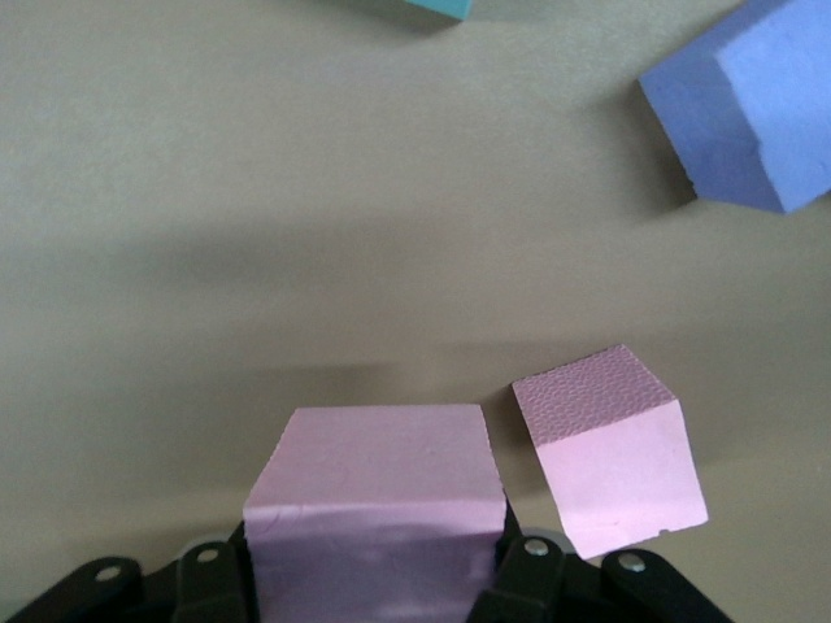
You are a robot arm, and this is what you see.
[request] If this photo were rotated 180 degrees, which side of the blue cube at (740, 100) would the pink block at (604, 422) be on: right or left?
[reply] right
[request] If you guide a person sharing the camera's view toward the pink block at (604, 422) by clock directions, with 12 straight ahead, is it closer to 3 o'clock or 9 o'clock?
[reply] 3 o'clock
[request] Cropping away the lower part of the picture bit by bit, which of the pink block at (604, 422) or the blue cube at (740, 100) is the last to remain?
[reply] the blue cube
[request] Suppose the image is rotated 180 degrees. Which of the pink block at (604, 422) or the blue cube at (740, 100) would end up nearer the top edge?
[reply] the pink block
